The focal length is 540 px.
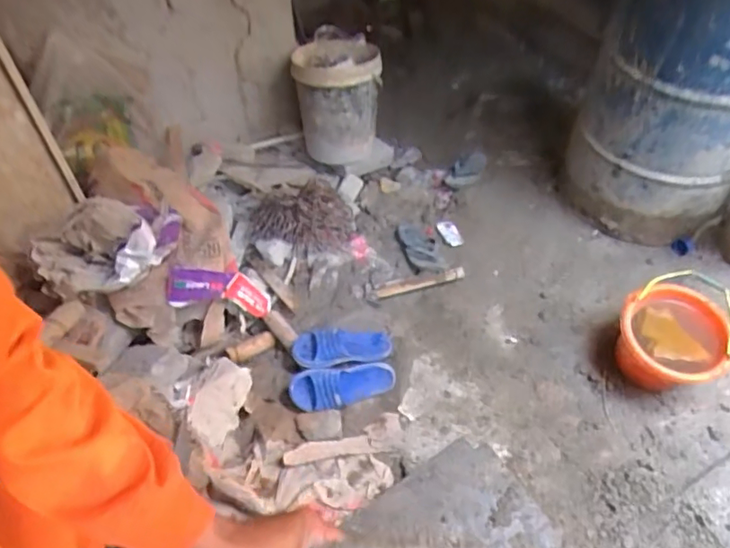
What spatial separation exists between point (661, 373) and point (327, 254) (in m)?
1.006

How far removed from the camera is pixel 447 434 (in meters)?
1.387

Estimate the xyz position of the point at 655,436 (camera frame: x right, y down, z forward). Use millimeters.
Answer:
(754, 420, 1399)

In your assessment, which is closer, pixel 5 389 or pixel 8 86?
pixel 5 389

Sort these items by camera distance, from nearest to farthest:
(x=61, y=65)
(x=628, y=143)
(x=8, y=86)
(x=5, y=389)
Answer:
1. (x=5, y=389)
2. (x=8, y=86)
3. (x=61, y=65)
4. (x=628, y=143)

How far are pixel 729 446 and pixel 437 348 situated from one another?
0.776 metres

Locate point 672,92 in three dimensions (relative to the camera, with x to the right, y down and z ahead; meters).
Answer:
(0.773, -0.458, 1.358)

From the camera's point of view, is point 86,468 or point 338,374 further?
point 338,374

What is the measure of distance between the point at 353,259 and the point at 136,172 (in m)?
0.690

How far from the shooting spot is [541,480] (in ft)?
4.268

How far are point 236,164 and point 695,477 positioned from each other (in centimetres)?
166.9

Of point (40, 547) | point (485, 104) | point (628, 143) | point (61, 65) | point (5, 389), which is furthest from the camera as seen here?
point (485, 104)

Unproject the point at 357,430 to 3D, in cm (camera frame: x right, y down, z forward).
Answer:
(-1.9, 40.8, 140.5)

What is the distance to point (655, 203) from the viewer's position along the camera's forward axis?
1618 millimetres

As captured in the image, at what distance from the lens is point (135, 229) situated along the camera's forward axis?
1226mm

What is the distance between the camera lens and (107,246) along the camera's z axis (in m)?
1.261

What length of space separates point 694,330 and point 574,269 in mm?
442

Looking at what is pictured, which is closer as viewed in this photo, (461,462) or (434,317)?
(461,462)

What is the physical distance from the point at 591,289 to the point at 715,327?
386mm

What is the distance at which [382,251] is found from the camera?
69.54 inches

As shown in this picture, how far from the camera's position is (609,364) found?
4.967 feet

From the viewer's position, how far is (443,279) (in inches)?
65.71

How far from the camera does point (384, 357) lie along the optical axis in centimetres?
149.6
